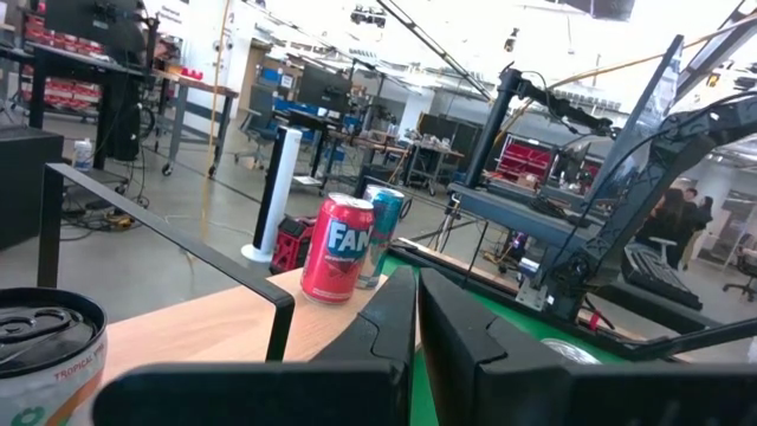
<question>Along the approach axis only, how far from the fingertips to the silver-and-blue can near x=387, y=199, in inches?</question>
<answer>14.7 inches</answer>
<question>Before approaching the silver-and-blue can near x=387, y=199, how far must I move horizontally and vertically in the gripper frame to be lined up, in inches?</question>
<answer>0.2 inches to the left / 3.6 inches down</answer>
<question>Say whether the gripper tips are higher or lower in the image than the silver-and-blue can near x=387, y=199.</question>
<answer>lower</answer>
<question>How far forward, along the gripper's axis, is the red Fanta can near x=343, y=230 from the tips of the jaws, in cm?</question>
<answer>28.5 centimetres</answer>
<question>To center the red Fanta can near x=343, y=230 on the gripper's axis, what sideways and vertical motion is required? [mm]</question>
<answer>52 millimetres to the left / 99 millimetres down</answer>
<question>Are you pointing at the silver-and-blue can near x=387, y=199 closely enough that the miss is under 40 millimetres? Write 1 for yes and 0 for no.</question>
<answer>0</answer>
